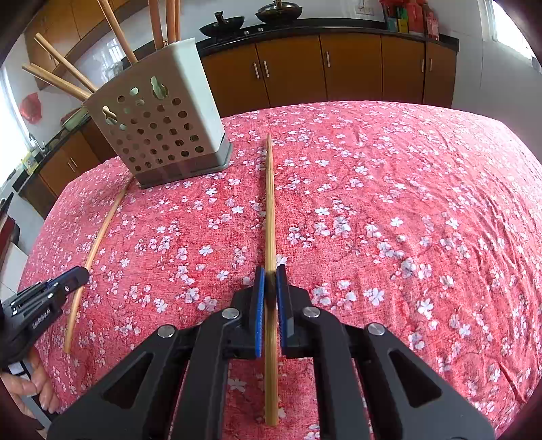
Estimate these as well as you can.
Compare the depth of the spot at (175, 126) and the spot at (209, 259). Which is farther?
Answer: The farther one is the spot at (175, 126).
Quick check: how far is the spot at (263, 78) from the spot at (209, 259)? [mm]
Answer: They're about 1271 mm apart.
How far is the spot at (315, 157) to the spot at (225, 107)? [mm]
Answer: Looks like 1242 mm.
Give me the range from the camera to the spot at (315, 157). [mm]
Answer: Roughly 202 mm from the viewpoint.
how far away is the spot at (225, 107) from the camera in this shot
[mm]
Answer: It's 1196 mm away.
